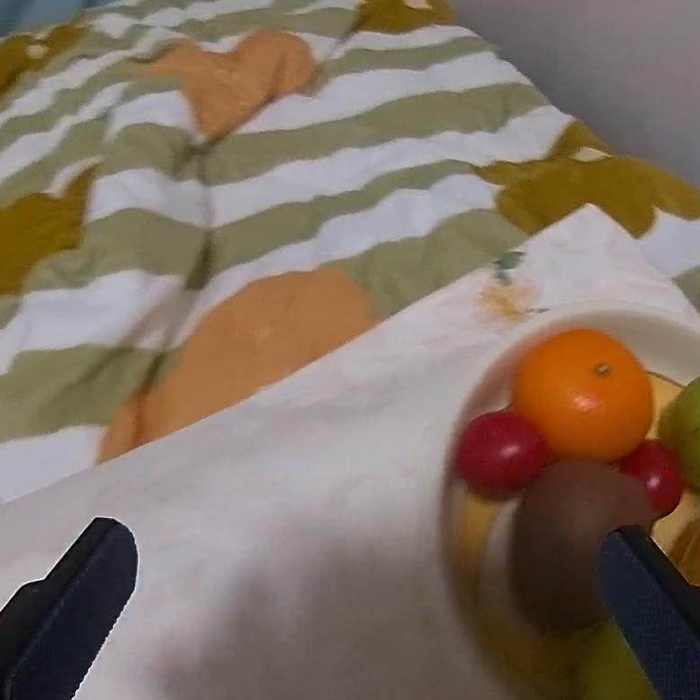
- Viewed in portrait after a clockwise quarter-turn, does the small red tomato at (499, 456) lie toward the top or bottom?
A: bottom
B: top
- A
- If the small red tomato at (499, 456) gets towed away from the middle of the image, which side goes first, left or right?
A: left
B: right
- B
